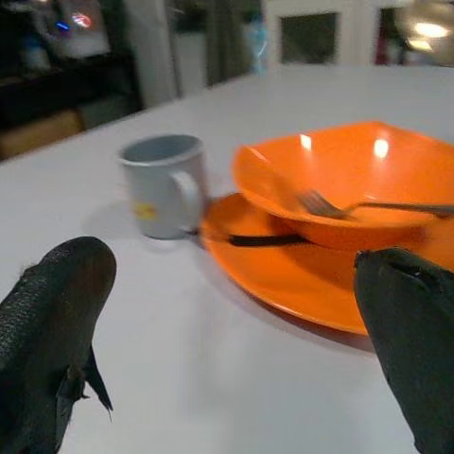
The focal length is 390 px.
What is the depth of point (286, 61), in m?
1.381
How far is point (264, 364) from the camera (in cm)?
23.2
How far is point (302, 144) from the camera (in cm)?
38.0
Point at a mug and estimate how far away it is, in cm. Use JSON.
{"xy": [164, 184], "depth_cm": 32.6}
